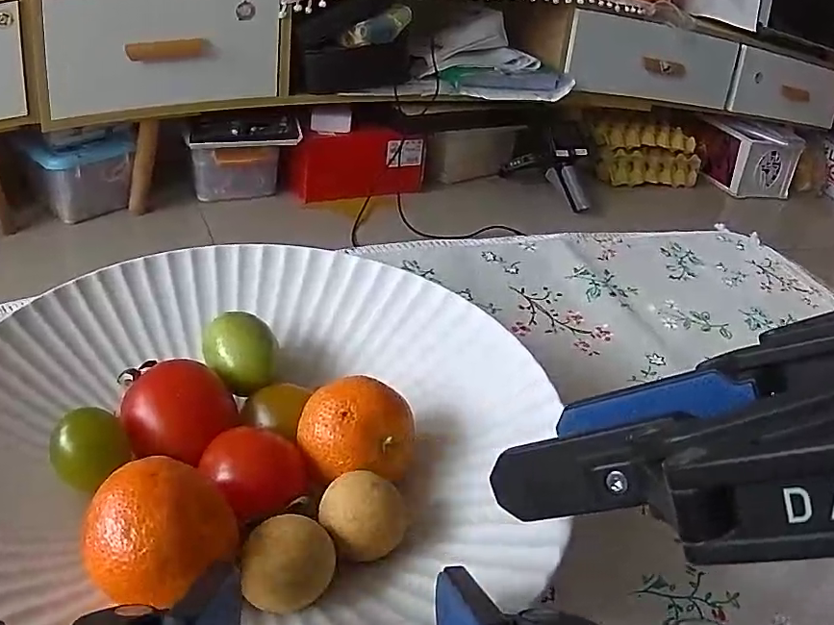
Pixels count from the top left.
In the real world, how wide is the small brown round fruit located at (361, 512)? 0.9 inches
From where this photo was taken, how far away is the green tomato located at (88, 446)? 8.2 inches
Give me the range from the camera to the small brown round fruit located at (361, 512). 7.5 inches
